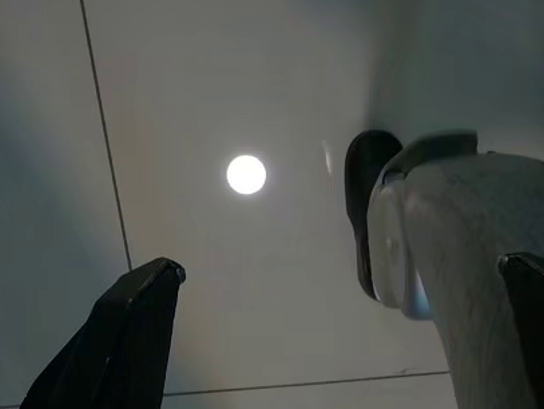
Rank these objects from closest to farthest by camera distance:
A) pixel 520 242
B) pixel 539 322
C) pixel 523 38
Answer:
1. pixel 539 322
2. pixel 520 242
3. pixel 523 38

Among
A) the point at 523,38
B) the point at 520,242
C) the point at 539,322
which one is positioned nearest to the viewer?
the point at 539,322

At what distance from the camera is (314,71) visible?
0.592m

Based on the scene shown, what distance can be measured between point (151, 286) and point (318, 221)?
1.802ft

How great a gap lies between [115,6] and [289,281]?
366 millimetres

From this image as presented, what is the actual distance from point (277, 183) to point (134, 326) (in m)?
0.547

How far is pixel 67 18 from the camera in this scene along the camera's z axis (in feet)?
1.953

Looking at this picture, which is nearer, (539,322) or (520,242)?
(539,322)

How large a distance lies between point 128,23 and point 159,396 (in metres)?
0.554

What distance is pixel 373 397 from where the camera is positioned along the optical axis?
70.1 centimetres

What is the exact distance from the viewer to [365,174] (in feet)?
1.895

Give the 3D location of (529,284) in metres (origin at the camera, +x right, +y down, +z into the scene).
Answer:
(0.048, 0.015, 0.100)

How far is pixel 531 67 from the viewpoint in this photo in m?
0.577

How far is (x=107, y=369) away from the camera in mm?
77

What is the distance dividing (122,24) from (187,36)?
7.1 cm

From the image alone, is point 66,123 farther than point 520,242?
Yes

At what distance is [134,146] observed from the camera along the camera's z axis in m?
0.632

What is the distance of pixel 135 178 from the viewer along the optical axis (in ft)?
2.104

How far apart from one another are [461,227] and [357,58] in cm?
44.5

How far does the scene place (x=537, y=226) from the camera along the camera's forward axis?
0.493ft

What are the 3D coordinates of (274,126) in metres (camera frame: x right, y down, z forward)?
(0.003, -0.088, 0.615)

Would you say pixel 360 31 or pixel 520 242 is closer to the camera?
pixel 520 242

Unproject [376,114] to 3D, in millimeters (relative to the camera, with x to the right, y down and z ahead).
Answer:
(116, -100, 605)
